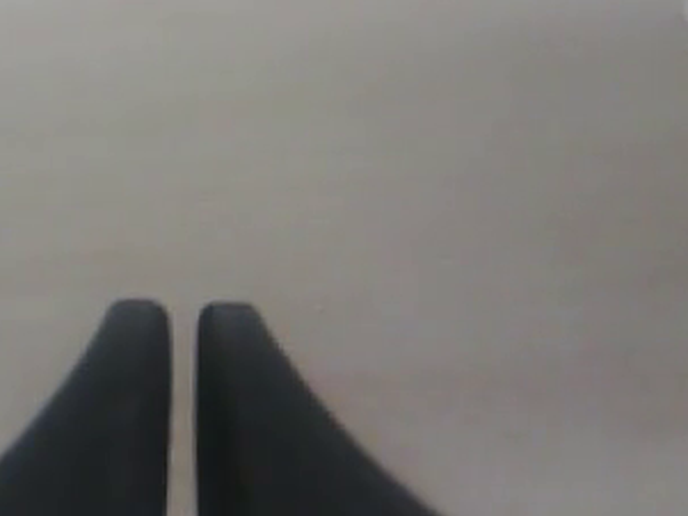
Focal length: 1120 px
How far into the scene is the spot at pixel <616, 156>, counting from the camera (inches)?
The depth is 15.8 in.
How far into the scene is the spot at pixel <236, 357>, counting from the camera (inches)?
The depth is 4.0 in.
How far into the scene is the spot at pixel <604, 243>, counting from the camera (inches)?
The depth is 14.5 in.
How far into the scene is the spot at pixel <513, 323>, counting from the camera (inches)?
The depth is 13.6 in.
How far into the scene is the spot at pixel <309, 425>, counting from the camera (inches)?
The depth is 3.5 in.
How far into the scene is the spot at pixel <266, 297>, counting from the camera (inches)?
The depth is 14.0 in.
